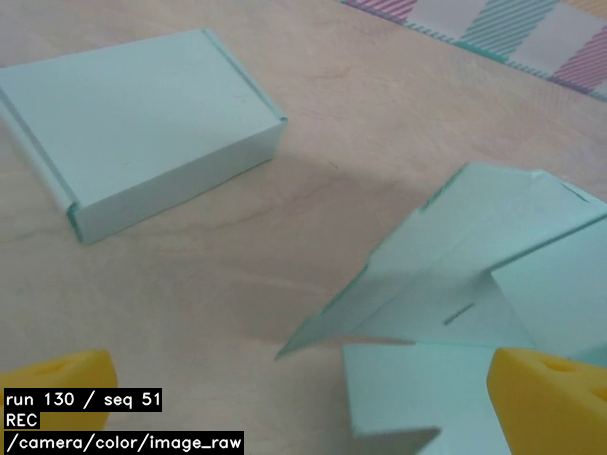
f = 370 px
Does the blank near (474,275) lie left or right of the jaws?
Right
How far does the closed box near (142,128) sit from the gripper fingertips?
187 mm
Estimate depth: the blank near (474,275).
145 mm
